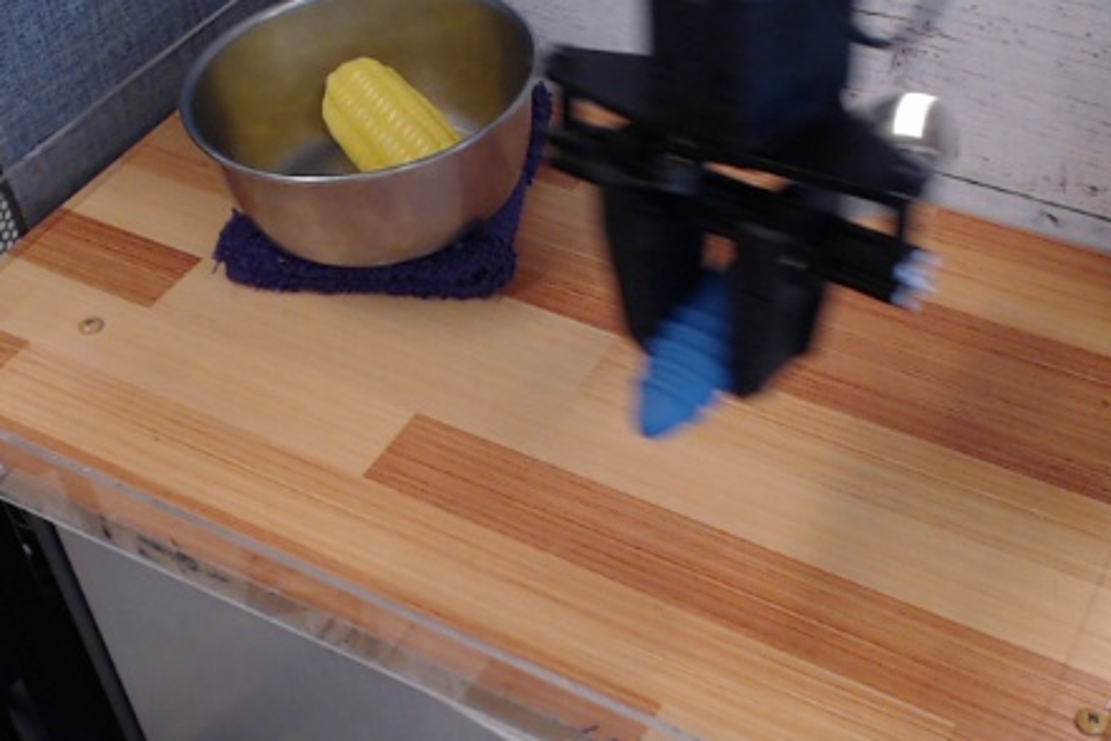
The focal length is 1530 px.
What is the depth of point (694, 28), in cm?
32.2
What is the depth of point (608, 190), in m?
0.359
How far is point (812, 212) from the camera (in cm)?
33.4
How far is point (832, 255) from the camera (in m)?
0.336
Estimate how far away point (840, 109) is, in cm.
34.3
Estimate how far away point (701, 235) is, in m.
0.382
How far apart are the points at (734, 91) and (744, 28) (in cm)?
1.5
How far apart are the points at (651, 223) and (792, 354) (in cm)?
4.7
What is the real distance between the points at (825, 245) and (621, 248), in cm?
5.4
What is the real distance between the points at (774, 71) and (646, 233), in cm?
5.5
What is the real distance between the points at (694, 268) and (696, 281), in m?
0.004
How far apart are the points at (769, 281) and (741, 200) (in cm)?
2.2
